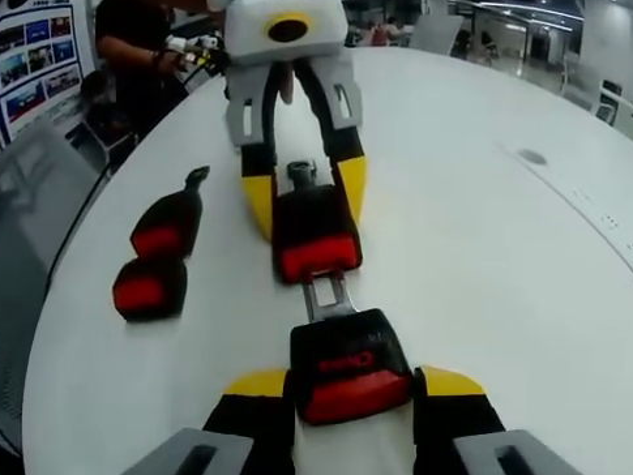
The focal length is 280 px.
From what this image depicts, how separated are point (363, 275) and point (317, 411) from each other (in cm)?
9.0

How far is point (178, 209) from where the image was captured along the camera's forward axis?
8.01 inches

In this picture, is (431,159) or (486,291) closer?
(486,291)

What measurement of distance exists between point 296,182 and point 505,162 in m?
0.232

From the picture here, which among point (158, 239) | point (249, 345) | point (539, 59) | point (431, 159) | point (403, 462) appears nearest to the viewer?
point (403, 462)

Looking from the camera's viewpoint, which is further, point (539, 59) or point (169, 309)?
point (539, 59)

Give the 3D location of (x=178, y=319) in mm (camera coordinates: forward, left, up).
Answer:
(160, 92, -51)

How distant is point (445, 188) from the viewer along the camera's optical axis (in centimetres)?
22.3

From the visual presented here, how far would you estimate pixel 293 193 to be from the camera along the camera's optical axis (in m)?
0.197

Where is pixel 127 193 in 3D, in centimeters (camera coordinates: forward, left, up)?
(32.3, 27.0, 6.5)

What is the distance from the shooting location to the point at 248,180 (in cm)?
18.4

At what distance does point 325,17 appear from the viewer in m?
0.121

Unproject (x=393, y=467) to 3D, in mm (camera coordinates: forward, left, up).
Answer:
(84, -30, -98)

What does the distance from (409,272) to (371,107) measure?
34.4 cm

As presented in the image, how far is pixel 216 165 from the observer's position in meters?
0.322

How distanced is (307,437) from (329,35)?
0.214 meters

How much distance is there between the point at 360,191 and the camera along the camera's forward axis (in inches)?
7.47

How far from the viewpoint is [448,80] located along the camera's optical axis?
59.5 cm

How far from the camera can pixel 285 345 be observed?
13.9cm

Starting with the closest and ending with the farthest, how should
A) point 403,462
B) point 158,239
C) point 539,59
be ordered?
point 403,462 → point 158,239 → point 539,59

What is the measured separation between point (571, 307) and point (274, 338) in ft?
0.616

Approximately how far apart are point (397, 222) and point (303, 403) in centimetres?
14.4

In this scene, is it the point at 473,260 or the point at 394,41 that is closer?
the point at 473,260
